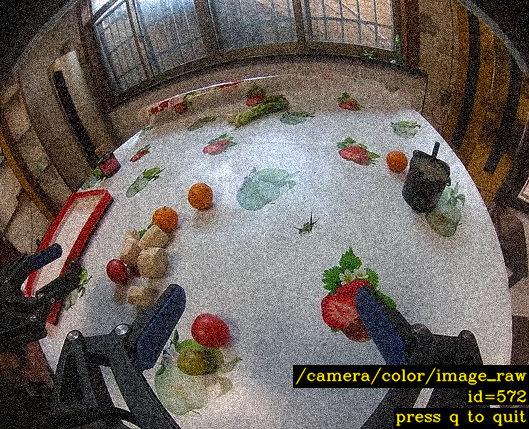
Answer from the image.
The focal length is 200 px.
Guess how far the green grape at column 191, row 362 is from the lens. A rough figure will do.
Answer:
5 inches
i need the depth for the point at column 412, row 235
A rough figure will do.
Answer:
8 inches
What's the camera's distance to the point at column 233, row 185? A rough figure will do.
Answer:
12 inches
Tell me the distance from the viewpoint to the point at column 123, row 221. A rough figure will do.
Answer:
11 inches
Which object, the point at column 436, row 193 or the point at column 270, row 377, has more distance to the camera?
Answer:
The point at column 436, row 193
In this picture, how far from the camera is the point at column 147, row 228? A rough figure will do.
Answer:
10 inches
